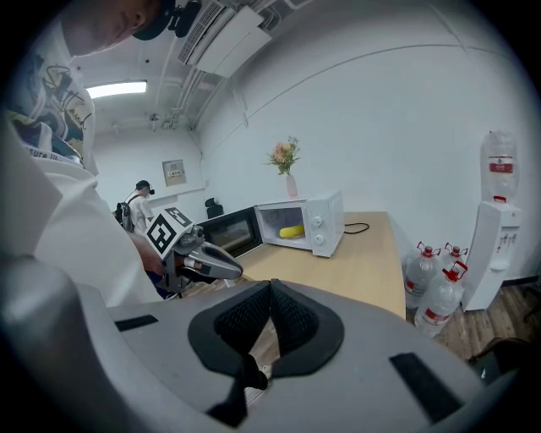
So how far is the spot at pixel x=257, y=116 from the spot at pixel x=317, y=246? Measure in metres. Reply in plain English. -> Looks like 1.639 metres.
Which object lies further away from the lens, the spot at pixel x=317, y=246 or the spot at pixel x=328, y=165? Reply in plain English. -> The more distant is the spot at pixel x=328, y=165.
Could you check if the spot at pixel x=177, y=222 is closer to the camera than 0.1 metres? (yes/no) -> No
